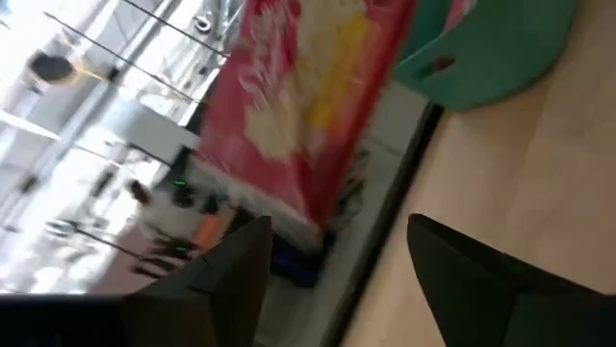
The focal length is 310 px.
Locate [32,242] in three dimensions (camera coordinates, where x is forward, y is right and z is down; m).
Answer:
(3.056, -2.757, 0.649)

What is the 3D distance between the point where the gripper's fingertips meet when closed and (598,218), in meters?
0.22

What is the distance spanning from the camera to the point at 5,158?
2775mm

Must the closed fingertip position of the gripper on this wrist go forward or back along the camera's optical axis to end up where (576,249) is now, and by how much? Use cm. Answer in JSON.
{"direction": "forward", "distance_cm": 11.2}

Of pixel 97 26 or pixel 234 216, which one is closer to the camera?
pixel 234 216

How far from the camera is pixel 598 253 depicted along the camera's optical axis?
20.9 cm

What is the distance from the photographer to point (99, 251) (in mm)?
3197

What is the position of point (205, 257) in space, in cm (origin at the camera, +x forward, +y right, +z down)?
(7.3, -2.5, 1.9)

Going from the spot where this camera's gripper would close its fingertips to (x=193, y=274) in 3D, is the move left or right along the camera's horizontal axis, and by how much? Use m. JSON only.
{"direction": "left", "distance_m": 0.035}

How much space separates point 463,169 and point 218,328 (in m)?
0.36

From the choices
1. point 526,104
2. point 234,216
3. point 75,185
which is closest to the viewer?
point 526,104

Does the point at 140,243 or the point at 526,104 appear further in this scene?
the point at 140,243

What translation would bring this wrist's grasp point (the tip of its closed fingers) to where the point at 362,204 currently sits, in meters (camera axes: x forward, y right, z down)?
(2.335, 0.395, 0.200)

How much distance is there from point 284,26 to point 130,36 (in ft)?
13.06

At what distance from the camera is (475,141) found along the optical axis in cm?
37.1

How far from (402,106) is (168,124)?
8.160 ft

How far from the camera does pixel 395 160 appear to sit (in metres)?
2.36

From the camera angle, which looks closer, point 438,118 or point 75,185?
point 438,118

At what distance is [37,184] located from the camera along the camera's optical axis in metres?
3.04

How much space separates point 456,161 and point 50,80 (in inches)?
132.75

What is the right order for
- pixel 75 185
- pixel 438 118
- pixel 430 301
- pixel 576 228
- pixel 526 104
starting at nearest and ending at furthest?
pixel 430 301 → pixel 576 228 → pixel 526 104 → pixel 438 118 → pixel 75 185

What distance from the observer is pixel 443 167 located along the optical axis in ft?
1.32

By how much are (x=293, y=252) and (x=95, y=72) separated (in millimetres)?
2695

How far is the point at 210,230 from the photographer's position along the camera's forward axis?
2448 millimetres

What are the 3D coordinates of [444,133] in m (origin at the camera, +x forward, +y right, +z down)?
(0.437, 0.188, -0.061)

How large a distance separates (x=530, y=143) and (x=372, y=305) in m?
0.25

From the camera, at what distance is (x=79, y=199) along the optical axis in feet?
10.42
